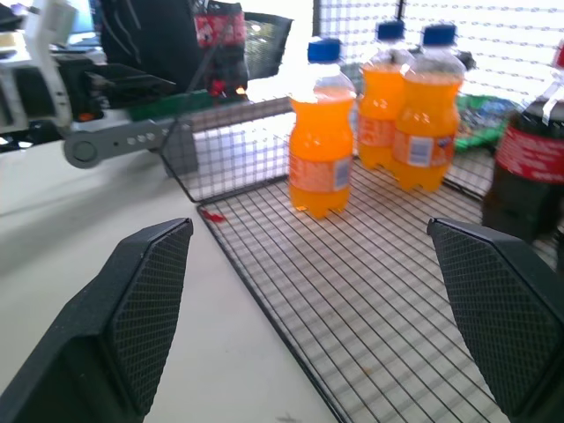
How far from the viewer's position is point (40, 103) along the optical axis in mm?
332

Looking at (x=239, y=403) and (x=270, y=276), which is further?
(x=270, y=276)

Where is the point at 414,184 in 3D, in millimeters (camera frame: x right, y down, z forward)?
(149, -28, 379)

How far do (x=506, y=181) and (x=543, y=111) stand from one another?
5.6 cm

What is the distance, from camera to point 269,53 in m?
0.936

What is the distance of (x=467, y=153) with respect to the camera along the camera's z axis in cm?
44.7

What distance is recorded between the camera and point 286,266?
0.300 metres

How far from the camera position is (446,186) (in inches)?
15.34

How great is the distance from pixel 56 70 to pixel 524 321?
1.300 feet

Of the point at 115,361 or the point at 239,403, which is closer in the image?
the point at 115,361

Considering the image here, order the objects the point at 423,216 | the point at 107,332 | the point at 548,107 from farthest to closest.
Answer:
the point at 423,216, the point at 548,107, the point at 107,332

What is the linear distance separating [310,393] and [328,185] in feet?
0.603

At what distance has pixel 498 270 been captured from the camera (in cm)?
7.1

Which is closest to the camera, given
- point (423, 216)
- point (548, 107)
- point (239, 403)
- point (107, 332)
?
point (107, 332)

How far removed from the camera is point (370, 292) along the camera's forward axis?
0.890 ft

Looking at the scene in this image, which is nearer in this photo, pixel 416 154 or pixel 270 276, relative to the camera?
pixel 270 276

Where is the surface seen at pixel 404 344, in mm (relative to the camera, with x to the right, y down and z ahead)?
(84, 90, 231)

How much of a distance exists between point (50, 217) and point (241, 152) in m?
0.244

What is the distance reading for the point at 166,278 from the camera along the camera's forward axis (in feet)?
0.261

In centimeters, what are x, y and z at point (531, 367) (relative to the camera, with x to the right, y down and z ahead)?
(4.5, 2.8, 6.2)

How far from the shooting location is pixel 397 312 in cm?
25.4

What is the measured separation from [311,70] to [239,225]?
0.161m

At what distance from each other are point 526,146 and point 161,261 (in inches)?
11.05
